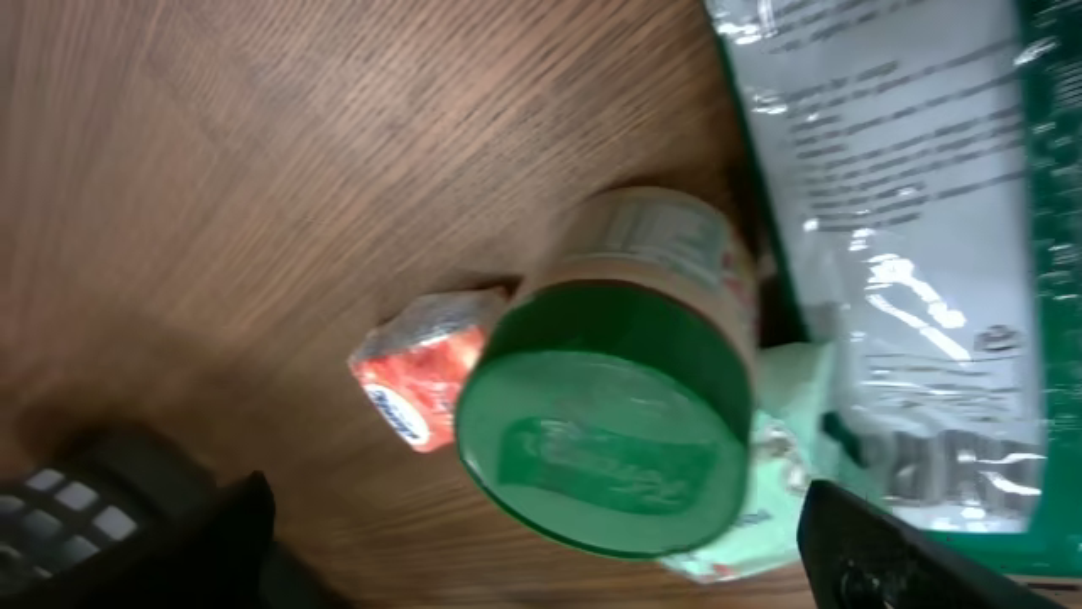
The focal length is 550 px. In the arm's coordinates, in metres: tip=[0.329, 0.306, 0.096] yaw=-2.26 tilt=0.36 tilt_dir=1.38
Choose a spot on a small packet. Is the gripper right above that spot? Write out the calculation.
Small packet: pixel (415, 357)
Where the gripper would land: (569, 415)
Gap right in the image ≈ -0.074 m
Gap up in the image ≈ -0.050 m (as if seen from straight overhead; perspective puts the point's pixel above the landing spot)
Image right, in the arm's axes = (cos(yaw), sin(yaw)) = (cos(-2.26), sin(-2.26)) = (-0.636, -0.772)
Image up, in the arm's axes = (-sin(yaw), cos(yaw)) = (0.772, -0.636)
Move = gap right * image right + gap up * image up = -0.074 * (-0.636, -0.772) + (-0.050) * (0.772, -0.636) = (0.008, 0.089) m
Goal = tip + move = (0.329, 0.306) + (0.008, 0.089) = (0.337, 0.395) m
Distance to move = sqrt(0.008^2 + 0.089^2) = 0.089 m
Lined up (within 0.02 m)? 0.089 >= 0.02, so no
